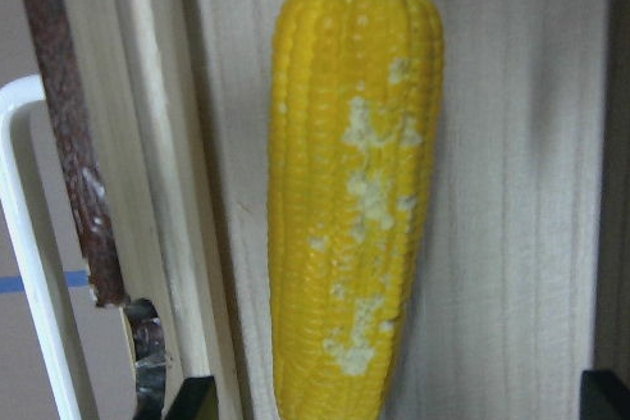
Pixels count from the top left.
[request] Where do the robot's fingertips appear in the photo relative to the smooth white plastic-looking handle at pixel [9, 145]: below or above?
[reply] The robot's fingertips appear below the smooth white plastic-looking handle at pixel [9, 145] in the photo.
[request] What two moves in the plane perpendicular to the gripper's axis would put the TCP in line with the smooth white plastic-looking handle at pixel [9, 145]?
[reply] The in-plane displacement from the gripper axis to the smooth white plastic-looking handle at pixel [9, 145] amounts to 11.0 cm left and 6.4 cm up.
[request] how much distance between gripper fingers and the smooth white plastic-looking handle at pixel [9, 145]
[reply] The smooth white plastic-looking handle at pixel [9, 145] is located 12.8 cm from the end effector's fingertips.
